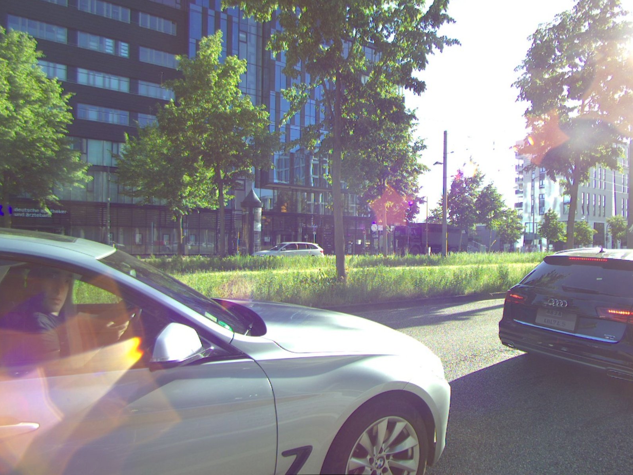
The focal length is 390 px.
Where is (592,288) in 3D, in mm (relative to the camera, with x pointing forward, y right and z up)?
(3826, 2796, -498)

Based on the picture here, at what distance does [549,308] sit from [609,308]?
0.57 meters

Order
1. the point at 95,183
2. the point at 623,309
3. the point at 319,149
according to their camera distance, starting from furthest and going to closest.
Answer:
the point at 95,183 > the point at 319,149 > the point at 623,309

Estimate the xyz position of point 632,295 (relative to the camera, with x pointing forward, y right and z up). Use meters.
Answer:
(3.67, 3.09, -0.54)

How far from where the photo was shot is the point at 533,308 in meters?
4.35

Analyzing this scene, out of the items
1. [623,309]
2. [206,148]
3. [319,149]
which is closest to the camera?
[623,309]

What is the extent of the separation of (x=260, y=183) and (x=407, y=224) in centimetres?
1788

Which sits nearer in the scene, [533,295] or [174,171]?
[533,295]

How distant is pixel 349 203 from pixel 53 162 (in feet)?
129

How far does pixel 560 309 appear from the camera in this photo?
399cm

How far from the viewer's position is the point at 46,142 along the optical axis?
2377 centimetres

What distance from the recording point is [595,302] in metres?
3.74

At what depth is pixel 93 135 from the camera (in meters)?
38.9

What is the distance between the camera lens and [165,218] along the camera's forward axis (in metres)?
41.6

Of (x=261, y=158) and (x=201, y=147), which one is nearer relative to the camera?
(x=261, y=158)

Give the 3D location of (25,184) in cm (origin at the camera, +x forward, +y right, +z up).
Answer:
(2392, -1721, 304)

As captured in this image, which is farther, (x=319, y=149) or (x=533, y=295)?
(x=319, y=149)

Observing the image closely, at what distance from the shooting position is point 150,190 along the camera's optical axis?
2619 cm

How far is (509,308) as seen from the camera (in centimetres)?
471

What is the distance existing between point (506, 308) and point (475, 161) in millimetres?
42481

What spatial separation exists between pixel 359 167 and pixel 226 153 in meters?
7.29

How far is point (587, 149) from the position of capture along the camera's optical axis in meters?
12.3

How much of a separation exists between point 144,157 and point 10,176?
8540 millimetres
